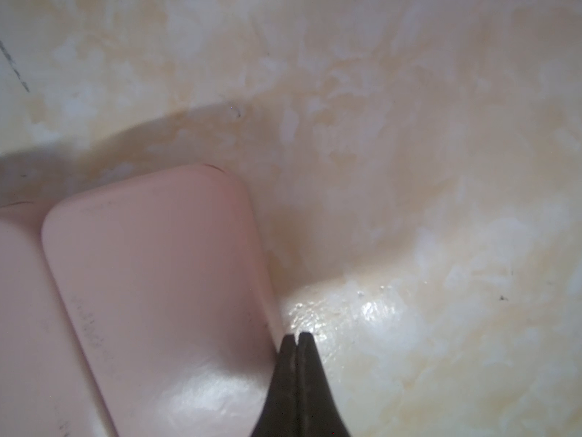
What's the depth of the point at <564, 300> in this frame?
Its depth is about 4.8in.
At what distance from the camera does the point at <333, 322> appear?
Estimated at 4.9in.
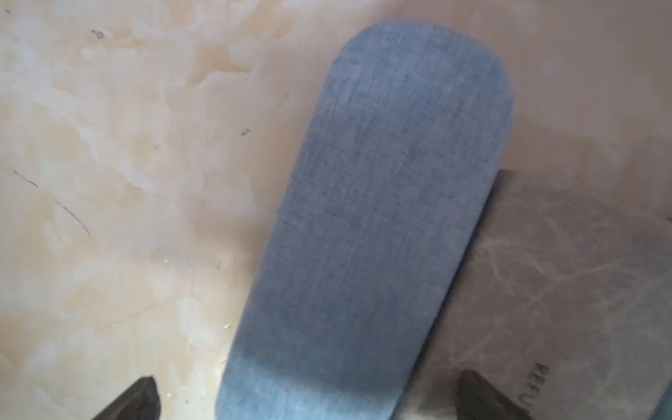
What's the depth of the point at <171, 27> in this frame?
Its depth is about 5.4in.
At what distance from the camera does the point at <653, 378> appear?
Estimated at 4.1in.
